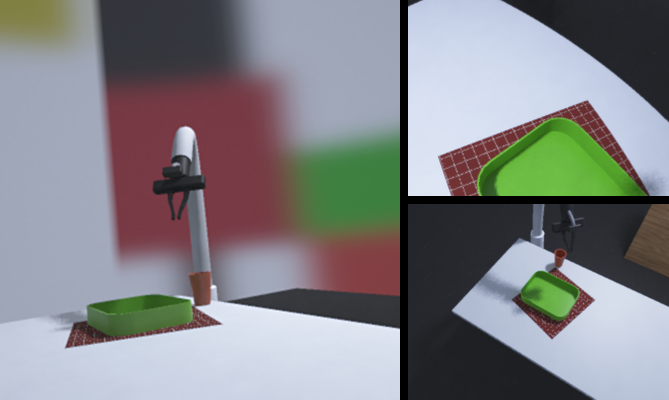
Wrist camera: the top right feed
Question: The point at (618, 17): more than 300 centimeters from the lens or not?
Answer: No

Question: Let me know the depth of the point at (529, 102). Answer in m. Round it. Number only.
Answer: 0.49

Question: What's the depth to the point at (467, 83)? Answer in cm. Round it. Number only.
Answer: 50

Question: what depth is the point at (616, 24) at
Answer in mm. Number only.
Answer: 2337

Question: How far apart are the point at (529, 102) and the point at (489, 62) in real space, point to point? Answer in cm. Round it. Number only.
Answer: 16

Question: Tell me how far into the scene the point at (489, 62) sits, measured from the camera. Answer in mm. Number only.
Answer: 551

